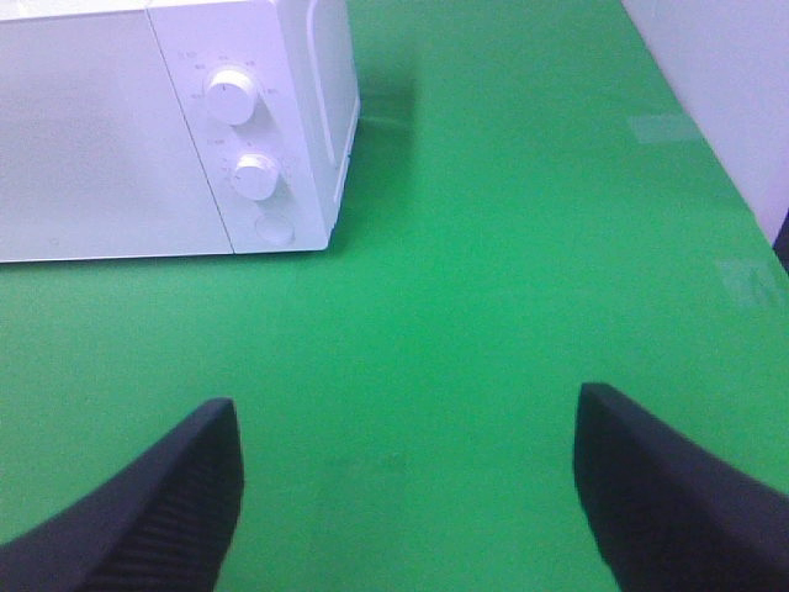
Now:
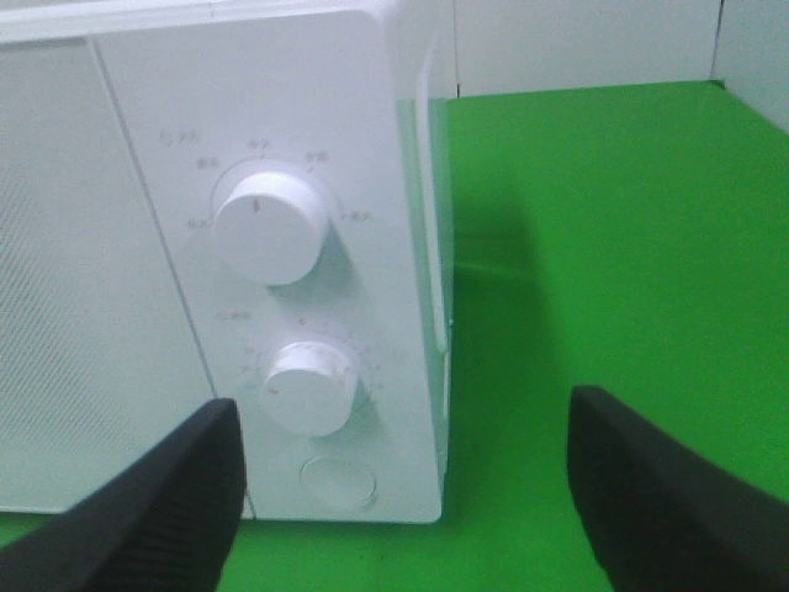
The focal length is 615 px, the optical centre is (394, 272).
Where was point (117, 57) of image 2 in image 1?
[155, 18]
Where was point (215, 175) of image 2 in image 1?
[203, 72]
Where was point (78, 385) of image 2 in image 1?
[138, 180]
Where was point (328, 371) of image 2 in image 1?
[263, 167]
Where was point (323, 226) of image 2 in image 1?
[255, 96]
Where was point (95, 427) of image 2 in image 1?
[148, 203]
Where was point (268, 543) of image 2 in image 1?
[242, 263]
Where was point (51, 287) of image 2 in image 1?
[124, 128]
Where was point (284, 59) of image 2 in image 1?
[231, 20]
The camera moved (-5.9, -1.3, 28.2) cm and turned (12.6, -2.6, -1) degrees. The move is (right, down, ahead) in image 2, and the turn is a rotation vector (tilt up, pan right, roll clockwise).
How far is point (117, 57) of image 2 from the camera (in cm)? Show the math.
In image 1: (155, 18)
Lens distortion: small
Without the rotation = (155, 18) rotated by (-12.6, 2.6, 1) degrees = (203, 164)
Shift in y = 164 − 57 = 107 px
Pixels from centre = 164 − 272 = -108 px
Depth = (focal length × move down − pixels from centre × move ahead) ÷ shift = (615 × (-1.3) − (-108) × 28.2) ÷ 107 = (-799.5 − (-3045.6)) ÷ 107 = 2246.1 ÷ 107 = 21.0 cm
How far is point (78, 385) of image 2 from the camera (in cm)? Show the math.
In image 1: (138, 180)
Lens distortion: small
Without the rotation = (138, 180) rotated by (-12.6, 2.6, 1) degrees = (173, 312)
Shift in x = 173 − 78 = 95 px
Pixels from centre = 173 − 394 = -221 px
Depth = (focal length × move right − pixels from centre × move ahead) ÷ shift = (615 × (-5.9) − (-221) × 28.2) ÷ 95 = (-3628.5 − (-6232.2)) ÷ 95 = 2603.7 ÷ 95 = 27.4 cm
